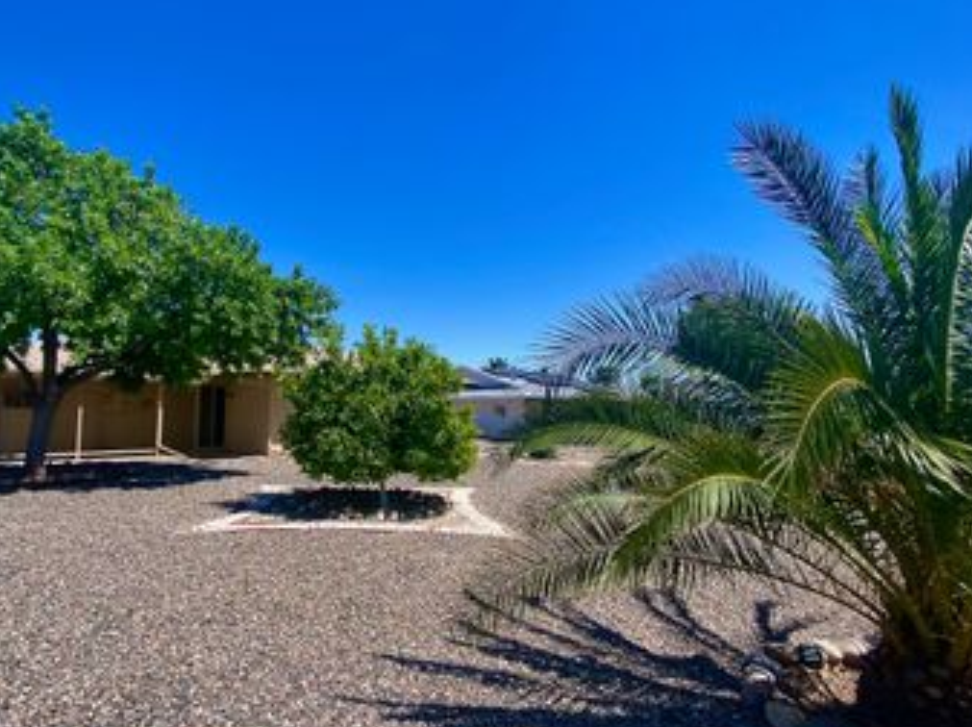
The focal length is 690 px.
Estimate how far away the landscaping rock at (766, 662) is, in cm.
577.0
